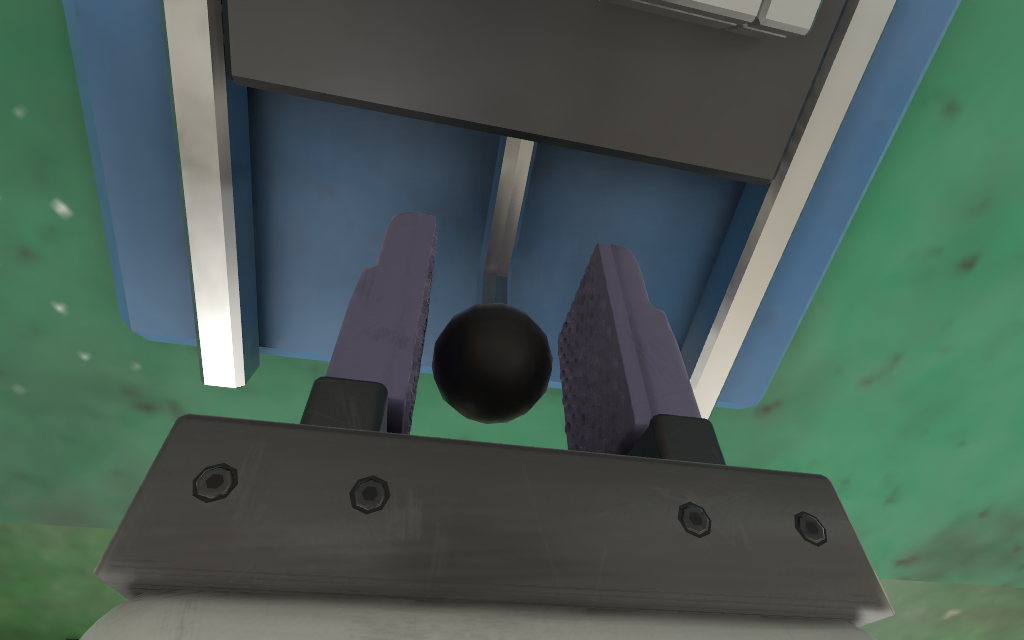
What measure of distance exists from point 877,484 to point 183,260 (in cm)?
34.9

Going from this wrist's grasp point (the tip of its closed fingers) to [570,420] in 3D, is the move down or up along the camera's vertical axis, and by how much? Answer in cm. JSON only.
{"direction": "down", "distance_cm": 3.4}

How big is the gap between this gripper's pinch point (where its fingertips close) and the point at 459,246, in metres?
0.030

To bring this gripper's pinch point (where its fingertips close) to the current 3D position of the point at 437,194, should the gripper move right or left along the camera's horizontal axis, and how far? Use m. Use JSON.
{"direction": "left", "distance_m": 0.020}

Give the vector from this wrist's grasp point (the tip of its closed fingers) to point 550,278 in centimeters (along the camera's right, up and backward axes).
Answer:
(1.5, 0.4, -2.9)

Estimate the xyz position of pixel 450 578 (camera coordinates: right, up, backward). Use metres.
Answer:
(-0.007, -0.029, -0.055)

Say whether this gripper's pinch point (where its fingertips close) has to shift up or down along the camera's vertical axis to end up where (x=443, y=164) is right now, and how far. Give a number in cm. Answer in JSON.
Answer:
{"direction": "up", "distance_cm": 3.6}

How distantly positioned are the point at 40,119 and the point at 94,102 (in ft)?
0.202

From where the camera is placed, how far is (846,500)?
278 mm

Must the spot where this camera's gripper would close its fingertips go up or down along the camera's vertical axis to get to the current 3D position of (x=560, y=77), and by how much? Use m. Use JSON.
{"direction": "up", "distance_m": 0.048}

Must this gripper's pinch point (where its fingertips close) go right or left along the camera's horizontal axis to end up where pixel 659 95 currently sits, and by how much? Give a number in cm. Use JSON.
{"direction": "right", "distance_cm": 3.8}

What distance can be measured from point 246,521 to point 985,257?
0.291 meters

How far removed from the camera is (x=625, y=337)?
99 mm

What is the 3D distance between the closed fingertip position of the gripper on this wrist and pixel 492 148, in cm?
4.1

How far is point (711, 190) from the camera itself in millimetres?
151

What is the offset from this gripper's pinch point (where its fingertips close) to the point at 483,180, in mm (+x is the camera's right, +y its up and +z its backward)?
(-6, 32, -13)

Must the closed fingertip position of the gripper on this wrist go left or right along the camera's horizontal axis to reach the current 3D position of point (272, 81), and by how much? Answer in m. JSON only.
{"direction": "left", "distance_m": 0.053}

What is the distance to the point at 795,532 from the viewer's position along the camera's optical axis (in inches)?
2.68

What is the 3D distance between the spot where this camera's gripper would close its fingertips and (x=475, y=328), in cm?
2.6

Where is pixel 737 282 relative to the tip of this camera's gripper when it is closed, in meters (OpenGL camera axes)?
(0.071, 0.002, -0.017)
